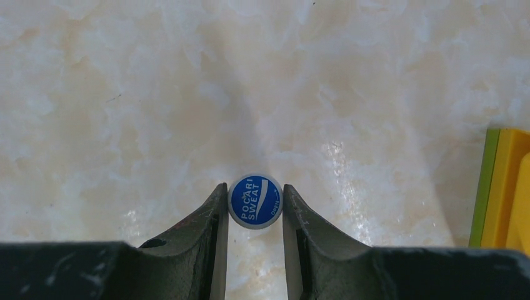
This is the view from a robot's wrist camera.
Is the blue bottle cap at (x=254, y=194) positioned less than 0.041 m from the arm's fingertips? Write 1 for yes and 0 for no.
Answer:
1
